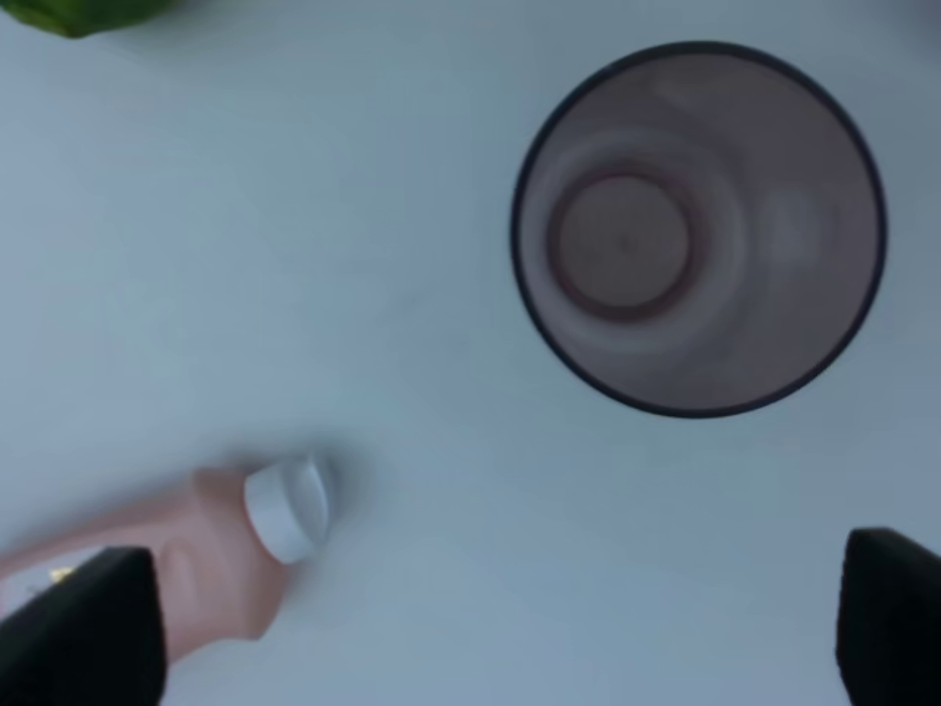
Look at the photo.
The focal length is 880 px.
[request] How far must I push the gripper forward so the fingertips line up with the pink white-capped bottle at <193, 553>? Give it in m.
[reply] 0.107 meters.
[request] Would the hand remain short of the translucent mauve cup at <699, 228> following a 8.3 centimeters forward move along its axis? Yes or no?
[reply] Yes.
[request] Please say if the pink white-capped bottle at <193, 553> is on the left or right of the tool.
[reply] Left.
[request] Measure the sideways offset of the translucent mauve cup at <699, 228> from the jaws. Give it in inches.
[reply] 2.5 inches right.
